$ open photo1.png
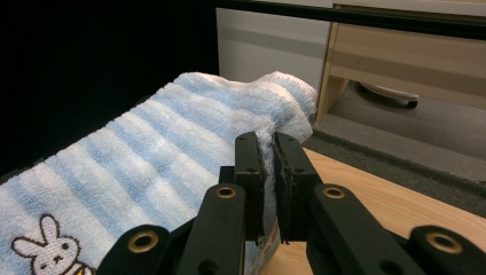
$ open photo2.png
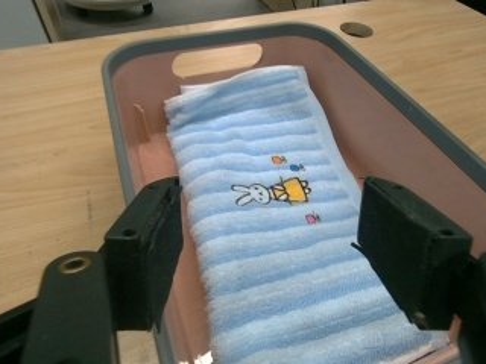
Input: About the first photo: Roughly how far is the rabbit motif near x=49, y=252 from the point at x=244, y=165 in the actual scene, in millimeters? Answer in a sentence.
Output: Taking depth into account, the rabbit motif near x=49, y=252 and the point at x=244, y=165 are 82 mm apart.
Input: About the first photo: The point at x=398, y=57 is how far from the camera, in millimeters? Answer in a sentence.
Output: From the lens, the point at x=398, y=57 is about 1126 mm away.
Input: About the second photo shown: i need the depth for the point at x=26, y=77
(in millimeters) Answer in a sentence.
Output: The point at x=26, y=77 has a depth from the camera of 366 mm.
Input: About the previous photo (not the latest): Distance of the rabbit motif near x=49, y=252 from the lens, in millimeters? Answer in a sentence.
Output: From the lens, the rabbit motif near x=49, y=252 is about 93 mm away.
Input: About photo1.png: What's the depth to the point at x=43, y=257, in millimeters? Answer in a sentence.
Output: From where the picture was taken, the point at x=43, y=257 is about 92 mm away.
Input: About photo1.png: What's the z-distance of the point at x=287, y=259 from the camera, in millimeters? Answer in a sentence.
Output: The point at x=287, y=259 lies at roughly 315 mm from the camera.
